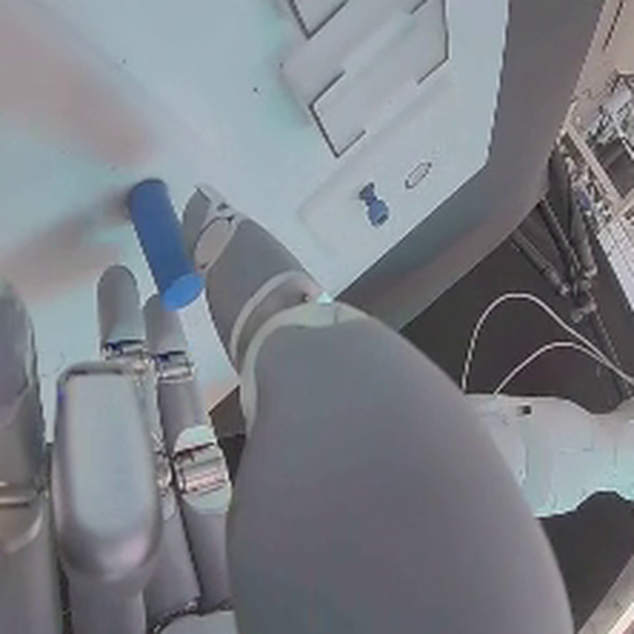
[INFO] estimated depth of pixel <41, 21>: 3.0 inches
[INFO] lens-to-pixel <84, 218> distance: 5.3 inches
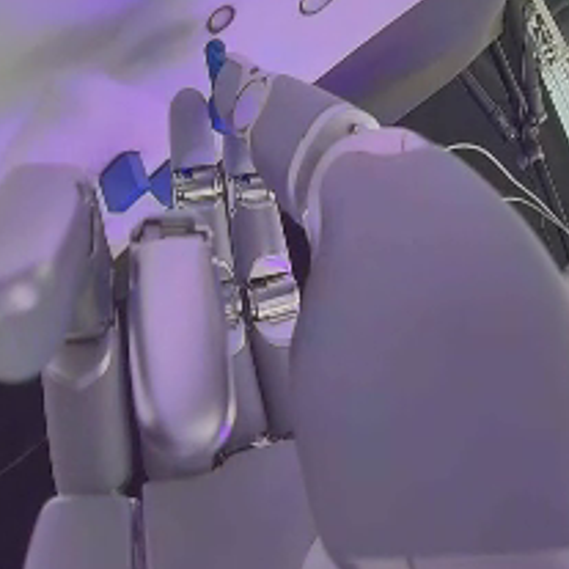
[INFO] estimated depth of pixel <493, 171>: 23.6 inches
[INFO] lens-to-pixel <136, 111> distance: 6.0 inches
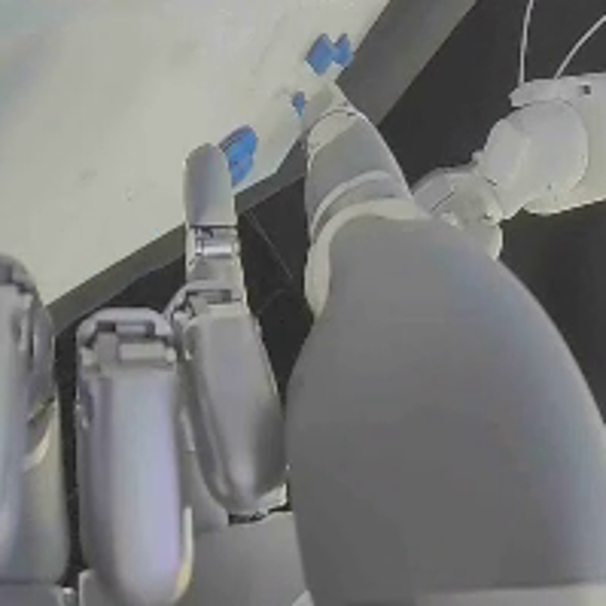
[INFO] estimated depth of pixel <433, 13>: 19.8 inches
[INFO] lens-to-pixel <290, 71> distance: 12.6 inches
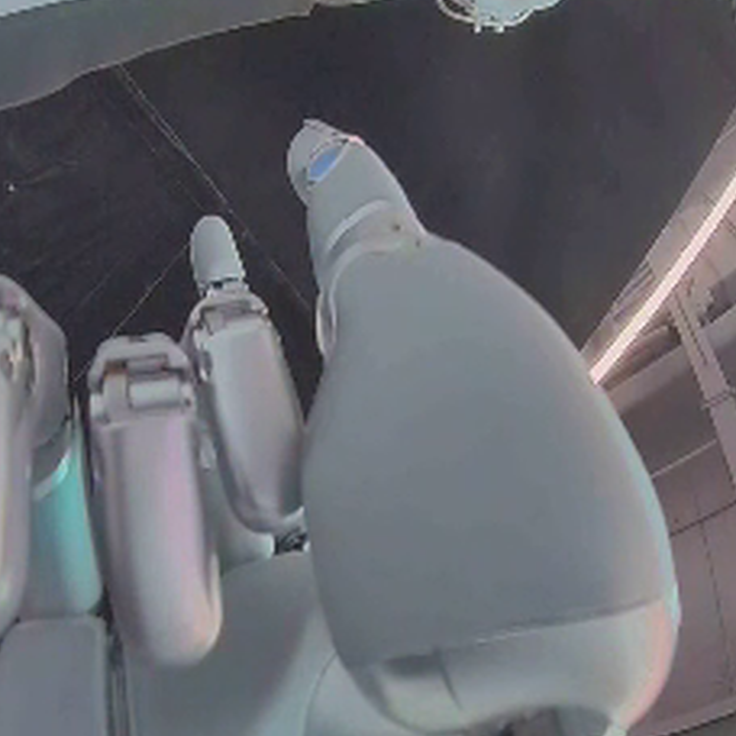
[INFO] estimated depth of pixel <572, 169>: 35.6 inches
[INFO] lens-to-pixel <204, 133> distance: 33.3 inches
